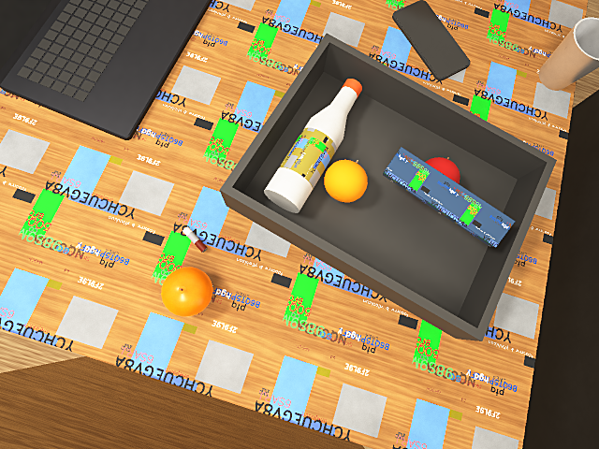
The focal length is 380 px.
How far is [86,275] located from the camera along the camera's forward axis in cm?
55.1

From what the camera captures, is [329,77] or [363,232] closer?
[363,232]

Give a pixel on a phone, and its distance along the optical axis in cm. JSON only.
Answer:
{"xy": [430, 39], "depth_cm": 67.8}

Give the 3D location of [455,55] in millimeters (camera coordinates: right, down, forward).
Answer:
(281, -303, 673)

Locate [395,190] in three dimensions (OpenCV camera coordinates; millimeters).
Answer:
(156, -55, 609)

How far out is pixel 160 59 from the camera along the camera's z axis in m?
0.63

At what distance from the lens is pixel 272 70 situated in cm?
65.1

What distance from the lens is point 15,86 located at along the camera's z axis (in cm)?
60.0

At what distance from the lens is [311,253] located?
1.871 ft

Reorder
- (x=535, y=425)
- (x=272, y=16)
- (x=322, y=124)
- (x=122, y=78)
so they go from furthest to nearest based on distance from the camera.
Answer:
1. (x=535, y=425)
2. (x=272, y=16)
3. (x=122, y=78)
4. (x=322, y=124)

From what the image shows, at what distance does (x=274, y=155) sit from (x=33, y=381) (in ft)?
2.55

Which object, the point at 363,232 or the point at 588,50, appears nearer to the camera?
the point at 363,232

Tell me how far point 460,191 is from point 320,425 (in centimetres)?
37.5

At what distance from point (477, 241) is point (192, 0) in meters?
0.63

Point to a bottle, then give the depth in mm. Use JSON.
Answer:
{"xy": [312, 152], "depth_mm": 551}

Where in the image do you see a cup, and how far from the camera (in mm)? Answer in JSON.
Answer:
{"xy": [575, 59], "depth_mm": 600}

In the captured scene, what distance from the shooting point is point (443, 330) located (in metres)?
0.56

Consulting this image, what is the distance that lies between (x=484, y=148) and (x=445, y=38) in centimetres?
22.9

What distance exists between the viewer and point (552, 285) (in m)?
1.03

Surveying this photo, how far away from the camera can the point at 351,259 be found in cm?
50.4

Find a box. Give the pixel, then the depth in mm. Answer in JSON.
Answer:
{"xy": [448, 197], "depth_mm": 521}
